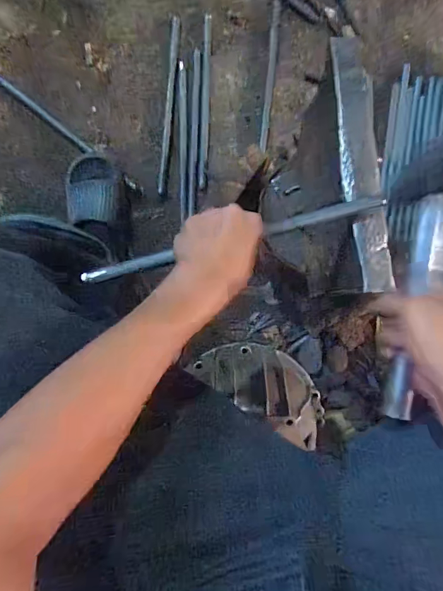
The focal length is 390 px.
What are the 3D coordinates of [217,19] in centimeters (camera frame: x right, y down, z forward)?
(-0.8, -54.6, 77.8)

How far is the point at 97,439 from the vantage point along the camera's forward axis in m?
0.286

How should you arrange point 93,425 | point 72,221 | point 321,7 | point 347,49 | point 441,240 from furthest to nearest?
1. point 321,7
2. point 72,221
3. point 347,49
4. point 441,240
5. point 93,425

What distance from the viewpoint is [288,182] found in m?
0.616

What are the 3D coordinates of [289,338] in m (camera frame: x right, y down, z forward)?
(0.140, 0.088, 0.812)

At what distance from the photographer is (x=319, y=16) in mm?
792

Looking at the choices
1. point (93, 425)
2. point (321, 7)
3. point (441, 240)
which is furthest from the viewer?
point (321, 7)

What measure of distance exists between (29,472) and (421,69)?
96.8cm

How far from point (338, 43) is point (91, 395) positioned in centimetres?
47.0

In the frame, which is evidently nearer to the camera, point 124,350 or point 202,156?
point 124,350

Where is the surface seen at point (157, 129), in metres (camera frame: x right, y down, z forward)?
(-0.125, -0.322, 0.765)

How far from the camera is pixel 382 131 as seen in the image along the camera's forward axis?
82.1 centimetres

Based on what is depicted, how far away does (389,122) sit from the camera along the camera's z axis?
0.824 meters

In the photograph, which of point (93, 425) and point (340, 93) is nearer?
point (93, 425)

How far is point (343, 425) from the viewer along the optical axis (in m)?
0.811

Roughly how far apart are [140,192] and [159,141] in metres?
0.107

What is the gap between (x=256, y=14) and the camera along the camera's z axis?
78.4 centimetres

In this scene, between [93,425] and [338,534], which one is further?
[338,534]

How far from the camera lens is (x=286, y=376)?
2.475 feet

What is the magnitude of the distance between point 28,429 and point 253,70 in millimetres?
776

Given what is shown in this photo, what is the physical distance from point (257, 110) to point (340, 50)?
34.6cm

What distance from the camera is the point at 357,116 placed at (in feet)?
1.536

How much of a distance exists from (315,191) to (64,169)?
1.543 feet
